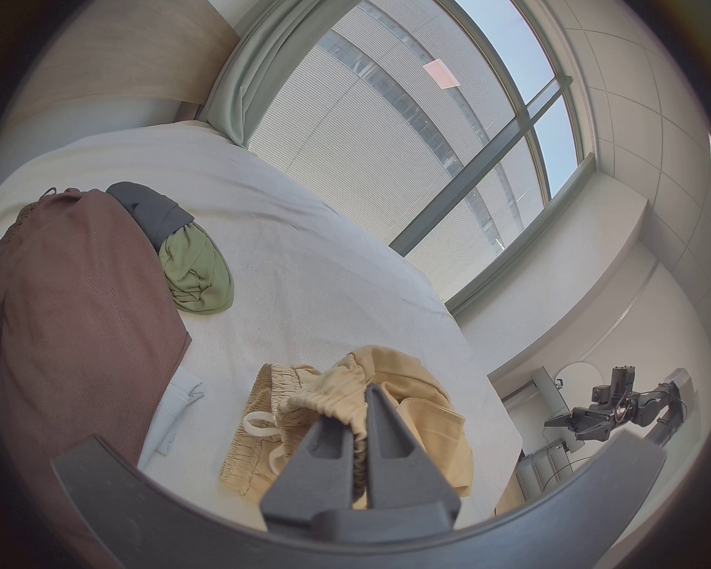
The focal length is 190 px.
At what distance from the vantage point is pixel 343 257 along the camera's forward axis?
0.641 metres

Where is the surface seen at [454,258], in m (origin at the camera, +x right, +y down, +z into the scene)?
(0.918, -0.243, 1.663)

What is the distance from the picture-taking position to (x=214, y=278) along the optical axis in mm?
214

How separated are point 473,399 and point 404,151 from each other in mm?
1404

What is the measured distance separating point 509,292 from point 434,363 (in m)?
1.705

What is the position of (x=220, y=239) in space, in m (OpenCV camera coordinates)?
(-0.248, -0.083, 0.301)

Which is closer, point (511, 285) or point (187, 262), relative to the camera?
point (187, 262)

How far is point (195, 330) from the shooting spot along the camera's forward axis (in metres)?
0.185

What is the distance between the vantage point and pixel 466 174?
3.962 feet

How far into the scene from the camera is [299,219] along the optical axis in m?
0.607

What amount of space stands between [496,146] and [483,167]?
9.55 inches

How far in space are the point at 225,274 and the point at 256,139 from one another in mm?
1053

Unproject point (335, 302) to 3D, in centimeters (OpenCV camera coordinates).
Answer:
(-4.5, 4.0, 43.0)

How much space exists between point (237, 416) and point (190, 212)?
35.2 centimetres

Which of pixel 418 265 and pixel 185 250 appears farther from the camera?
pixel 418 265

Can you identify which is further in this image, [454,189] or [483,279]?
[483,279]

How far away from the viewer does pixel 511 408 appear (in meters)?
1.460

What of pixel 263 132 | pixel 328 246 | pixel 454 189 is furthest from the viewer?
pixel 454 189

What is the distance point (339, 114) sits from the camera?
86.5 centimetres

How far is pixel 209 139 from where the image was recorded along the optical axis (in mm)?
539

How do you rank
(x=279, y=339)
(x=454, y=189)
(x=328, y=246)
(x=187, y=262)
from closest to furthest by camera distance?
(x=187, y=262), (x=279, y=339), (x=328, y=246), (x=454, y=189)

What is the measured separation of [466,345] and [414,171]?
3.941ft

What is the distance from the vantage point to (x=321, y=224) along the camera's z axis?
73.4cm
